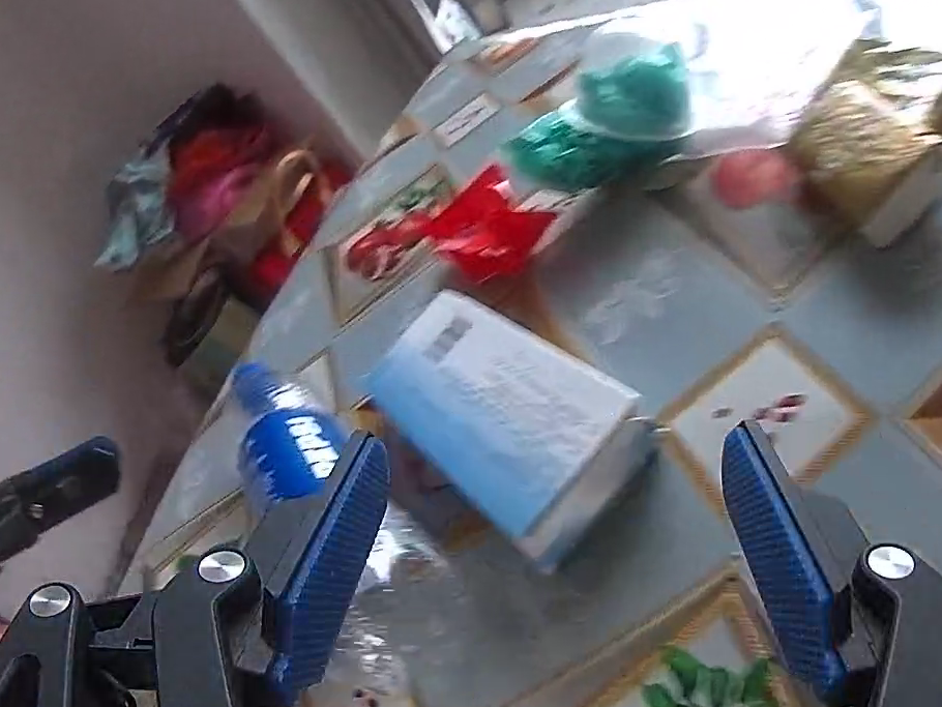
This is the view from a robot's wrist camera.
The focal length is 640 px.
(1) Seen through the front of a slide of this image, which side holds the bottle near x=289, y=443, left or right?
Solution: left
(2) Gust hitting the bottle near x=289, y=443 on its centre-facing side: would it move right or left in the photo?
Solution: left
